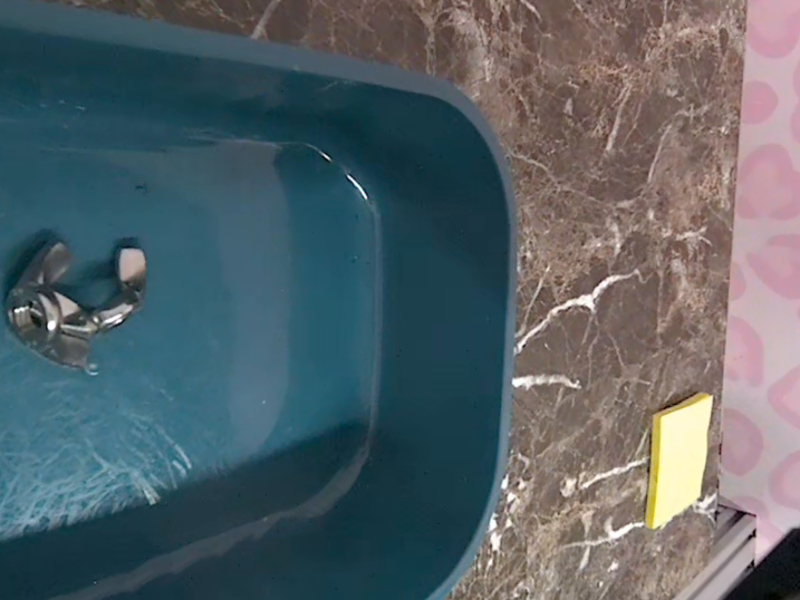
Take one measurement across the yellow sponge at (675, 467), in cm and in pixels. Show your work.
Physical size ≈ 8.4 cm
Opposite edges: (668, 520), (684, 400)
Size in pixels = √((684 − 668)² + (520 − 400)²) = 121 px
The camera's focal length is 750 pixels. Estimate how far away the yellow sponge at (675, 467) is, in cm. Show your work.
Depth = focal length × physical size / size in pixels = 750 × 8.4 / 121 = 52.1 cm
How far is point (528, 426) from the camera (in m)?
0.403
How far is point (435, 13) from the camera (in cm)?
31.3
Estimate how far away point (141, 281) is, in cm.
22.6
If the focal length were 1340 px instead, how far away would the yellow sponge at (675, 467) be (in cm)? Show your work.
Depth = focal length × physical size / size in pixels = 1340 × 8.4 / 121 = 93.0 cm
